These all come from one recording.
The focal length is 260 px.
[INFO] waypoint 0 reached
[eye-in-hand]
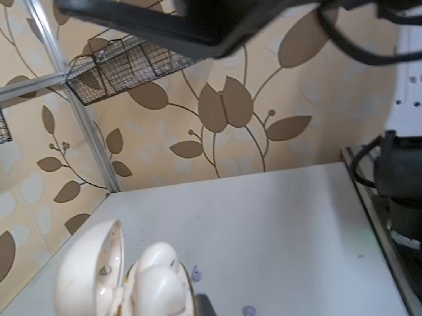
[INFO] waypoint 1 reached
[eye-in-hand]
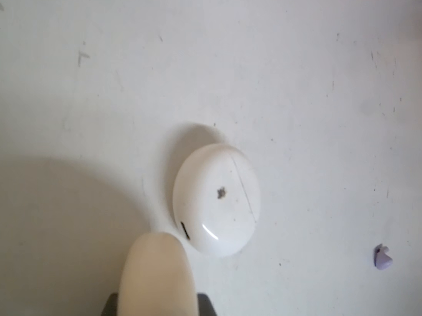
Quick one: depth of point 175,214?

The scene depth at point 175,214 is 111 mm.

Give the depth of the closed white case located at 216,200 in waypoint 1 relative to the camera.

The distance from the camera to the closed white case located at 216,200 in waypoint 1 is 111 mm.

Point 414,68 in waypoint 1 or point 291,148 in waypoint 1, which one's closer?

Checking point 291,148 in waypoint 1 against point 414,68 in waypoint 1, the one with less depth is point 291,148 in waypoint 1.

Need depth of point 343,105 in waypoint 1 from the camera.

Point 343,105 in waypoint 1 appears at a camera distance of 277 mm.

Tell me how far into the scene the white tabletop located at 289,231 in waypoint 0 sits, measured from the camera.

From the lens, the white tabletop located at 289,231 in waypoint 0 is about 502 mm away.

